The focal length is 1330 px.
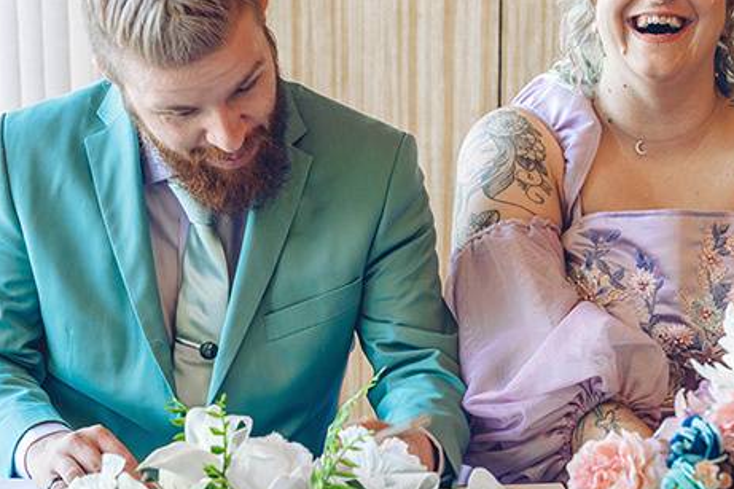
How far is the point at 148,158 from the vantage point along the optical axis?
1837 mm

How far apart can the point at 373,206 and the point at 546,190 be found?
0.31 meters

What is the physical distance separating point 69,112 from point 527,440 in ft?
2.53

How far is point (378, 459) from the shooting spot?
962 mm

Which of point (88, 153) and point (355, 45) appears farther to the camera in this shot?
point (355, 45)

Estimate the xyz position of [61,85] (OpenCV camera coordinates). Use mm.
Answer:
(-729, -380, 3194)

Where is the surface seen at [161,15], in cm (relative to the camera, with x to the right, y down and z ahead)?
(-24, -27, 159)

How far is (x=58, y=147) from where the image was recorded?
1825mm

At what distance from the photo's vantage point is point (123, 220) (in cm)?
178

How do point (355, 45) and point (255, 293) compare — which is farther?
point (355, 45)

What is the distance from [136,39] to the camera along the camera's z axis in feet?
5.30

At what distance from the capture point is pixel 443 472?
158cm

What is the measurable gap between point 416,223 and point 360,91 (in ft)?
4.77

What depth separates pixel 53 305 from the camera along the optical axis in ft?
5.88

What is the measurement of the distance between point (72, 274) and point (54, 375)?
16 cm

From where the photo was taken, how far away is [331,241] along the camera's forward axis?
5.93 ft

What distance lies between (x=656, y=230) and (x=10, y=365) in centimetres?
94

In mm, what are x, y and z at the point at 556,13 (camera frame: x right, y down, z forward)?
(445, -542, 3114)

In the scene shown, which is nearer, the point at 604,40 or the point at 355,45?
the point at 604,40

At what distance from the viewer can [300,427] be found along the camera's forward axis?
1.88m

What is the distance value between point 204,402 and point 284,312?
0.16 meters

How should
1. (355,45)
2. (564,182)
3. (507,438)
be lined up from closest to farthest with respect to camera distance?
(507,438)
(564,182)
(355,45)

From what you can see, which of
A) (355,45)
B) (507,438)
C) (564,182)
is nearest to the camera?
(507,438)
